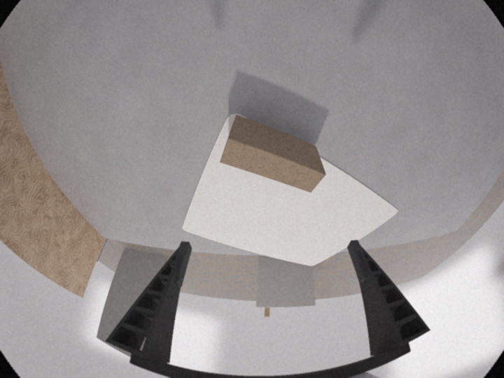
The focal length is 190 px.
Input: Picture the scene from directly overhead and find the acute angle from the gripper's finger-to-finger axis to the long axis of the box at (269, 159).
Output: 22°
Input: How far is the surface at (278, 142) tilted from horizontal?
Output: 90°
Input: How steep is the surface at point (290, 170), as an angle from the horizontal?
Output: 0°
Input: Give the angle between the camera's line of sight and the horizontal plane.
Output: 45°
